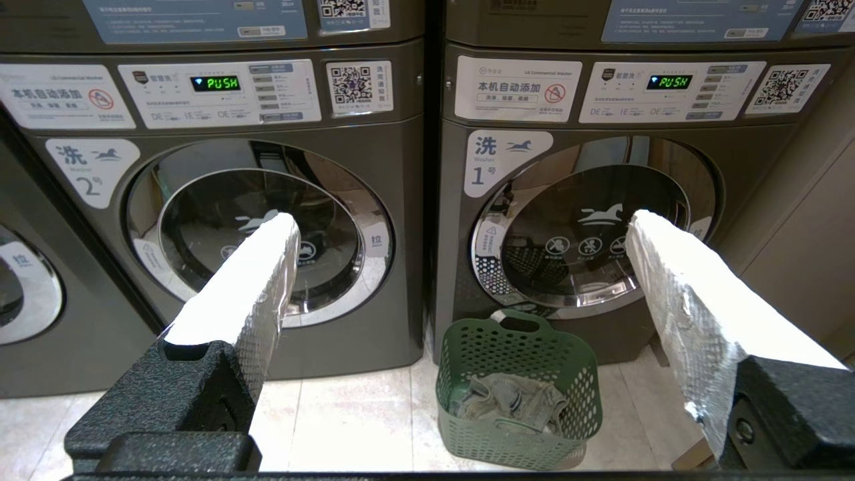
What is the camera-relative position of the green display, in inches, with the axes x right, y up, z forward? Answer: -13.4, 9.4, 26.3
Relative to the camera, where is the QR sticker? Axes are x right, y up, z forward; units are inches. Answer: -4.2, 10.1, 27.5
